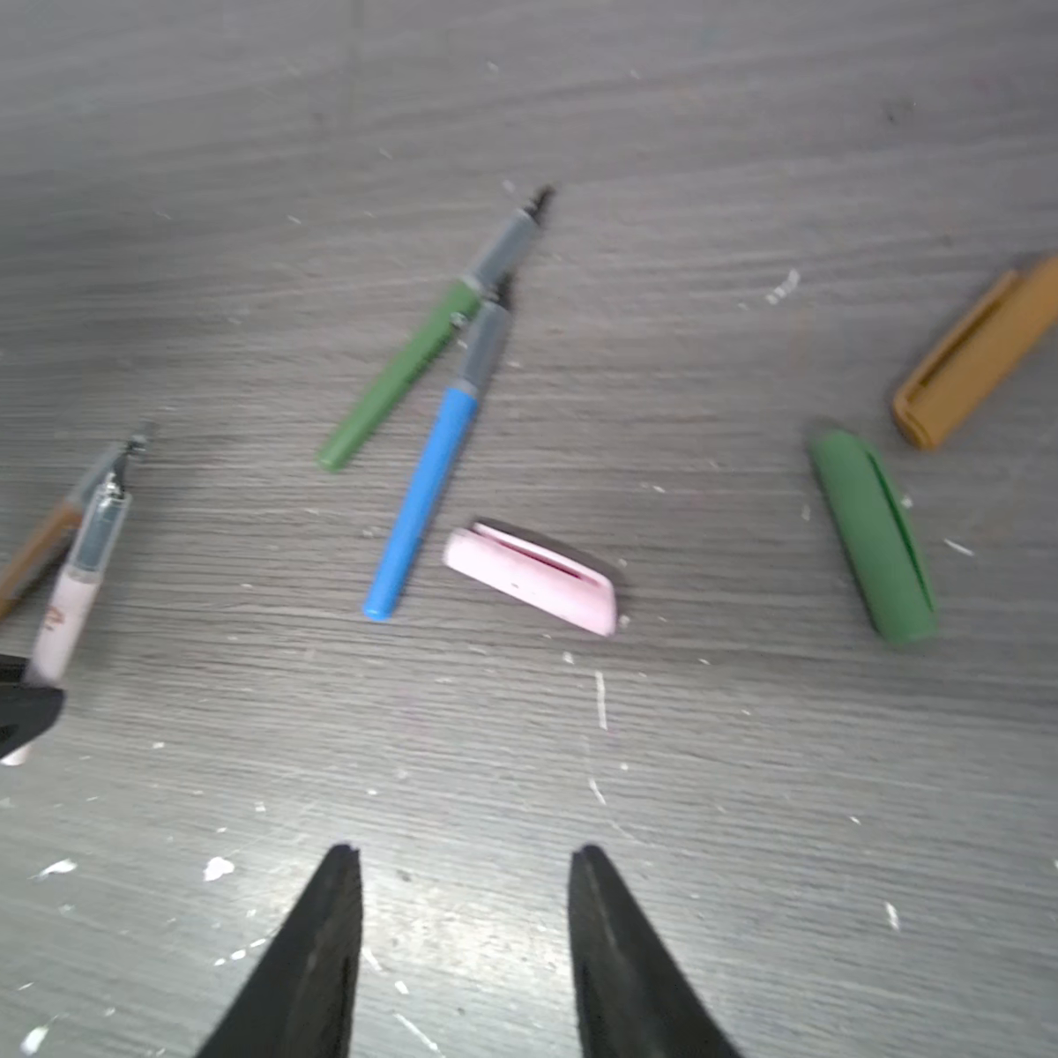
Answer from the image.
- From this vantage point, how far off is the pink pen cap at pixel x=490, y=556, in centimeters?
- The depth is 19.8 centimeters.
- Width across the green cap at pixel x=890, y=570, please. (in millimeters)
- Close to 18 millimeters.
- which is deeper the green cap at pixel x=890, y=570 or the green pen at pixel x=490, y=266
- The farther one is the green pen.
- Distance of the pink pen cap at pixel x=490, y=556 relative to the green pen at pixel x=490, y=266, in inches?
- Just about 3.8 inches.
